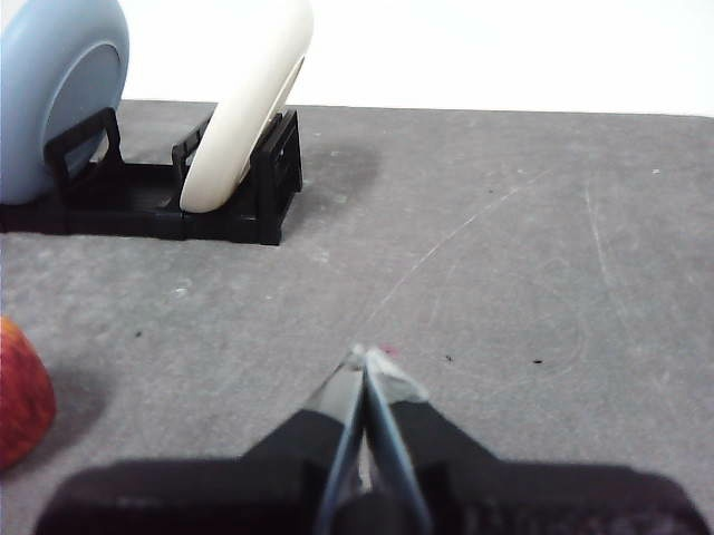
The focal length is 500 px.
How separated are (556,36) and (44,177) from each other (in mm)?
630

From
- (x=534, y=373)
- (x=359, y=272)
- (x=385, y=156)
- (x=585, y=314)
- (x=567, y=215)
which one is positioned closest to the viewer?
(x=534, y=373)

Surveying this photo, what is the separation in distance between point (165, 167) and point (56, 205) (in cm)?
11.2

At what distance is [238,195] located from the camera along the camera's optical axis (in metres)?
0.409

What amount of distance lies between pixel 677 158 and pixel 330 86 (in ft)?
1.514

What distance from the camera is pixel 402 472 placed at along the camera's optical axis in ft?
0.271

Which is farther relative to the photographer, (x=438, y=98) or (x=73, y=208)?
(x=438, y=98)

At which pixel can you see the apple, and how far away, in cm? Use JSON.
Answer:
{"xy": [20, 391], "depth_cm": 22.9}

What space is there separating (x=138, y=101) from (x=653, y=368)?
2.453ft

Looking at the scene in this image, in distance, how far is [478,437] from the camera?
0.843ft

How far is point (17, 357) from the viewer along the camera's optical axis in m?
0.228

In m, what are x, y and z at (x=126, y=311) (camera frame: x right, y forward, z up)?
(-0.161, 0.341, -0.031)

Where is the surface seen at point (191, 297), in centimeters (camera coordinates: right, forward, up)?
(-12.3, 35.5, -2.2)

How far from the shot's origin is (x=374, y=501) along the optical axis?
105mm

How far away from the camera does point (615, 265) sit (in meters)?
0.388

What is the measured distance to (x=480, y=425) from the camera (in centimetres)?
26.3

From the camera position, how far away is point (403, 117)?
2.302ft

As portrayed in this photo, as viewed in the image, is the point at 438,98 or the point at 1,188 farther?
the point at 438,98
